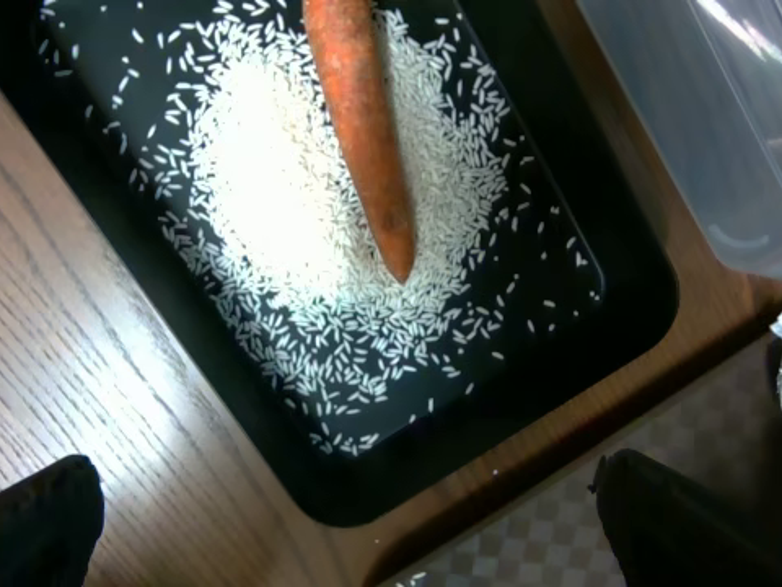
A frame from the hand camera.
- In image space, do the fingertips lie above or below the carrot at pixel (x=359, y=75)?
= below
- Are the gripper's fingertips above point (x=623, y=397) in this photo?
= no
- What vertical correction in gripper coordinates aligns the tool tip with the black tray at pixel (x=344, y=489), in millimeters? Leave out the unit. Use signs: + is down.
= 121
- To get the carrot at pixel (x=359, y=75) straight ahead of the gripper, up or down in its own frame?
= up
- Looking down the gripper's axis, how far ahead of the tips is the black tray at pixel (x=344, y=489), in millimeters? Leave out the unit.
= 113
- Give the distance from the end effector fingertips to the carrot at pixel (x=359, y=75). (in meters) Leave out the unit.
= 0.167
